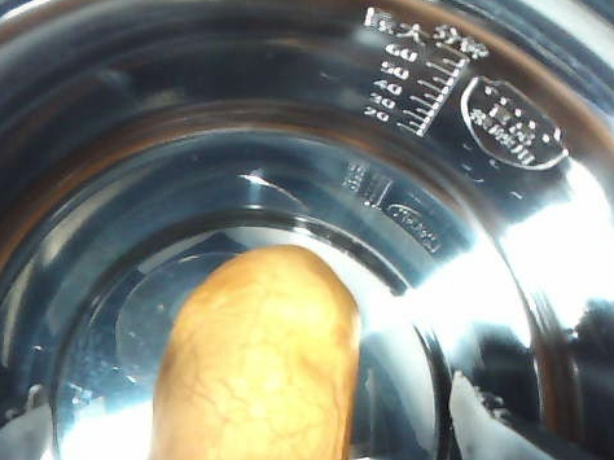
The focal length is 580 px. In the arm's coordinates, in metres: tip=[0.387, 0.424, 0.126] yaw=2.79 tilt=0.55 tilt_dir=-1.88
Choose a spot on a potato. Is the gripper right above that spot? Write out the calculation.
Potato: pixel (253, 416)
Spot straight below the gripper: (255, 403)
Error right in the picture ≈ 0.000 m
Error up in the picture ≈ -0.003 m
Picture right, in the arm's axes = (cos(yaw), sin(yaw)) = (cos(2.79), sin(2.79)) = (-0.939, 0.344)
Picture up, in the arm's axes = (-sin(yaw), cos(yaw)) = (-0.344, -0.939)
Move = error right * picture right + error up * picture up = 0.000 * (-0.939, 0.344) + (-0.003) * (-0.344, -0.939) = (0.001, 0.003) m
Target = tip + move = (0.387, 0.424) + (0.001, 0.003) = (0.388, 0.427) m
Length of the move = sqrt(0.001^2 + 0.003^2) = 0.003 m
Lined up (within 0.02 m)? 0.003 < 0.02, so yes
